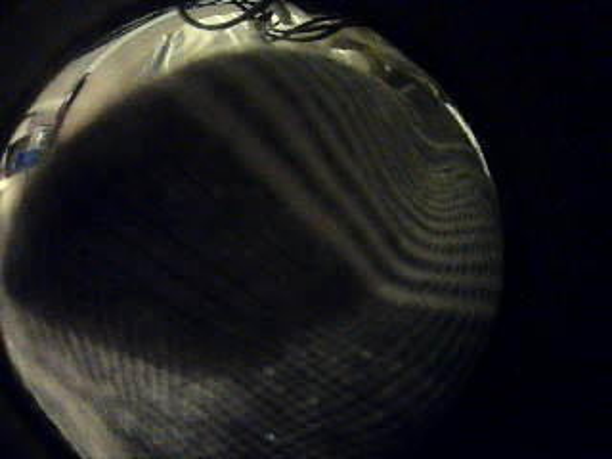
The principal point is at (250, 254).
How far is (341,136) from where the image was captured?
0.096 feet
